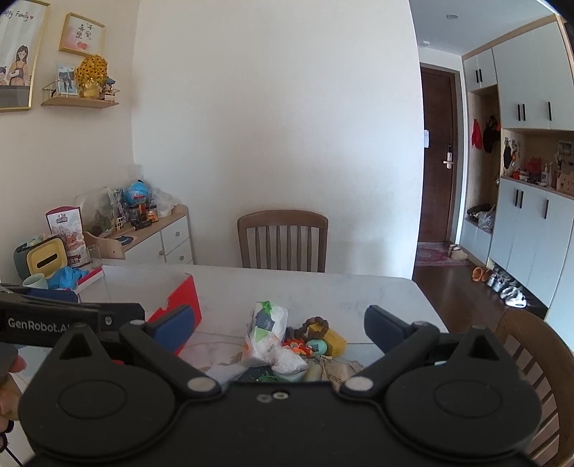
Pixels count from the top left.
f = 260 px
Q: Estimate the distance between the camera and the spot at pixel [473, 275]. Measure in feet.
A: 6.8 ft
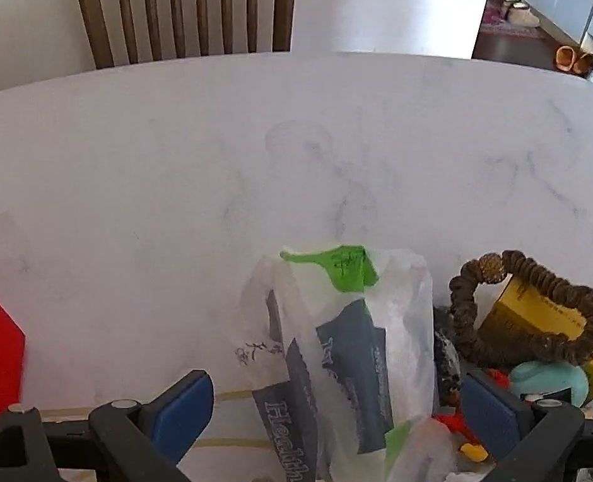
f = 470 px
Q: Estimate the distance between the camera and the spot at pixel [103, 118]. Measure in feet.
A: 1.1 ft
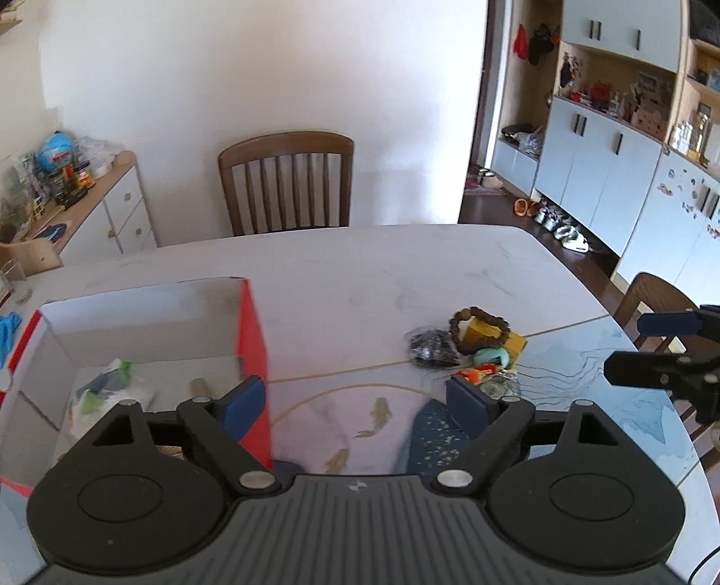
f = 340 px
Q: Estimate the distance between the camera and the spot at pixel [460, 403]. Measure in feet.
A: 0.4 ft
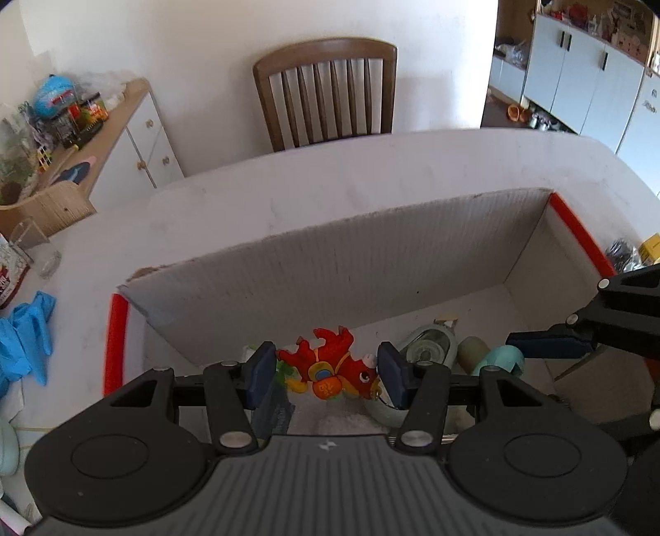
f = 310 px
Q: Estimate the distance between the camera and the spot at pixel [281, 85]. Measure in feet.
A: 2.6 ft
